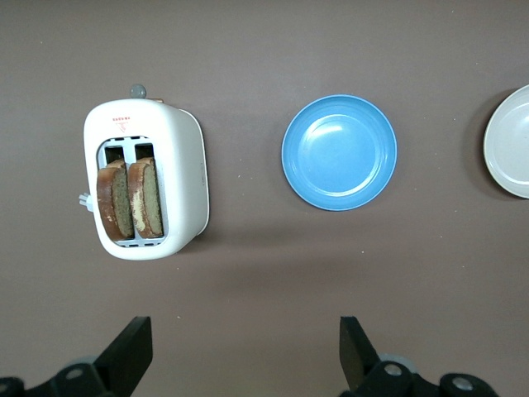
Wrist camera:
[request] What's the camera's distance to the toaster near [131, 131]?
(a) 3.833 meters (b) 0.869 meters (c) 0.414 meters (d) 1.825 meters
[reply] c
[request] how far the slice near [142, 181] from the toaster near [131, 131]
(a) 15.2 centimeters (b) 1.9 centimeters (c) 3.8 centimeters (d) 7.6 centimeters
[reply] d
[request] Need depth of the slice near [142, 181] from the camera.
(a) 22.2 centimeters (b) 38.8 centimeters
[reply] b
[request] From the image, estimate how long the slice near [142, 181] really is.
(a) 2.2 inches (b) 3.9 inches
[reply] b
